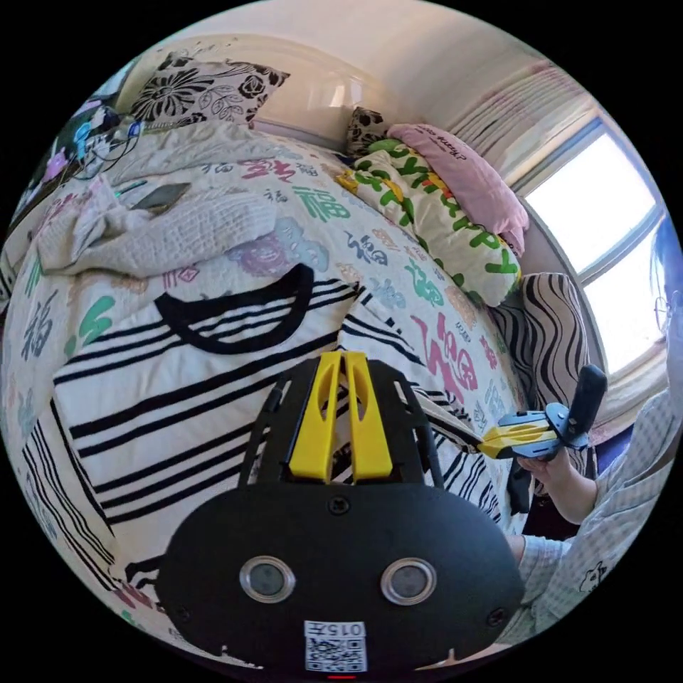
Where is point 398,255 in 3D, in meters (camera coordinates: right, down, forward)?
(0.148, -0.251, 0.499)

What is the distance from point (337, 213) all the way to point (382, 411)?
524mm

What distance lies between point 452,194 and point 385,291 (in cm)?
71.0

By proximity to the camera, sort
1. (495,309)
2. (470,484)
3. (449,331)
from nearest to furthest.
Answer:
(470,484) < (449,331) < (495,309)

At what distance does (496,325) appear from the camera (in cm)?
80.2

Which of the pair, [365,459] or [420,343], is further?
[420,343]

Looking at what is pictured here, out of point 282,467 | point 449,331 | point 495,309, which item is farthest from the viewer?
point 495,309

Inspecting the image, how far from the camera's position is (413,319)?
0.400m

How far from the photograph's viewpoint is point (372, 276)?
1.293 feet

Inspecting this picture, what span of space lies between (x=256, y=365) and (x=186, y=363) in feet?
0.262

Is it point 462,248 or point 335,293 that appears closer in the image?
point 335,293

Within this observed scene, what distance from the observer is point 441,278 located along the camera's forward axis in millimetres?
624

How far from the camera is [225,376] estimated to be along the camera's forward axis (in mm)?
190

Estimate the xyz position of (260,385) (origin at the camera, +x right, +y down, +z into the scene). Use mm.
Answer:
(-91, 41, 205)

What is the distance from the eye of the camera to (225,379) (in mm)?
188

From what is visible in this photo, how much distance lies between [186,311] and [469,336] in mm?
669

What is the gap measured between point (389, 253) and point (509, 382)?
67.6 cm

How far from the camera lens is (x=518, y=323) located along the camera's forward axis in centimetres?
73.8

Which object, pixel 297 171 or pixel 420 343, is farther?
pixel 297 171

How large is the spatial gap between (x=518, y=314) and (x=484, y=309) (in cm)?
19.3

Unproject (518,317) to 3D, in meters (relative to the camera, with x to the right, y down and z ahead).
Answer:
(0.844, -0.145, 0.736)

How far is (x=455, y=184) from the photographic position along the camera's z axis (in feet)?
1.978

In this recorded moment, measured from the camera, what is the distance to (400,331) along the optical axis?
1.175ft
